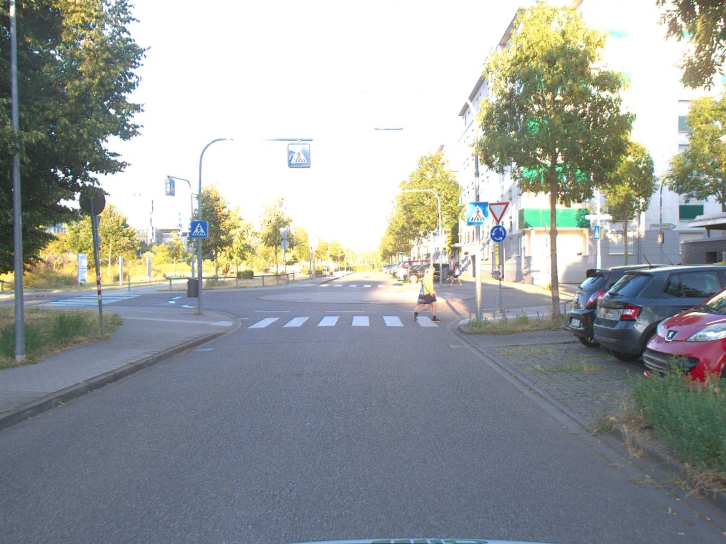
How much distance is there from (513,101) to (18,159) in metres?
13.1

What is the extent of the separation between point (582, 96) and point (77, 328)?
507 inches

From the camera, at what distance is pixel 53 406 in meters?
8.92

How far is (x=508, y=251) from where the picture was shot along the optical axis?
5551 cm

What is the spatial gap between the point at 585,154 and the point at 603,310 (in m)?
8.44

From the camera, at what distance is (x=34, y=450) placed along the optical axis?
6.78 meters

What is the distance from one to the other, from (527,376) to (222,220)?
131 feet

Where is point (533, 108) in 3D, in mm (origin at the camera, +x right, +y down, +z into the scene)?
(4676, -4276, 19866)

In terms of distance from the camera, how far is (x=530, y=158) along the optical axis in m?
17.5

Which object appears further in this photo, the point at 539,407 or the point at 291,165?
the point at 291,165

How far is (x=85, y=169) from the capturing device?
589 inches

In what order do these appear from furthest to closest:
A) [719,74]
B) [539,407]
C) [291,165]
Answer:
[291,165]
[539,407]
[719,74]

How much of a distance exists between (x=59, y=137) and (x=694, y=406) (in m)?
11.4

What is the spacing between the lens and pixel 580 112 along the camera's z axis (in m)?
17.7

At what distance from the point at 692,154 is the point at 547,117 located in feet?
57.5

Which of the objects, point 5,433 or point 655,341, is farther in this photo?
point 655,341

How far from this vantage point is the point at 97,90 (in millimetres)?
12758

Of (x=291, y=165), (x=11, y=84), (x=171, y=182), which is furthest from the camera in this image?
(x=171, y=182)

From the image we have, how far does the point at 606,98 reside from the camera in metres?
18.0

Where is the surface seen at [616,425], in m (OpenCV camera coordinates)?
(2.40, 1.39, 6.85)

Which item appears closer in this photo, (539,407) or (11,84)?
(539,407)

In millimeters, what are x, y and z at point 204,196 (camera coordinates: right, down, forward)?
(-10429, -4703, 48633)

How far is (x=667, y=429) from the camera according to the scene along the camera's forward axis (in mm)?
5450
